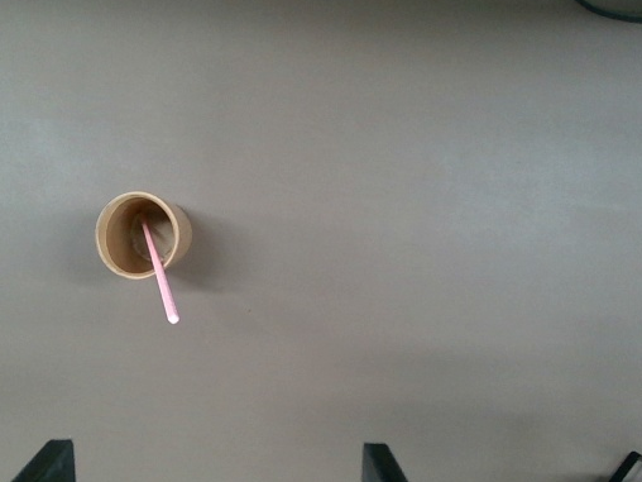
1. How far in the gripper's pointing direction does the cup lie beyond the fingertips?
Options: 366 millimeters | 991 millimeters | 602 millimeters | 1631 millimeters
366 millimeters
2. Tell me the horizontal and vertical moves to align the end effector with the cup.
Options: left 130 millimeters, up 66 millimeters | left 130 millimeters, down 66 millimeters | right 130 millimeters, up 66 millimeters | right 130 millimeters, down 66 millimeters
left 130 millimeters, up 66 millimeters
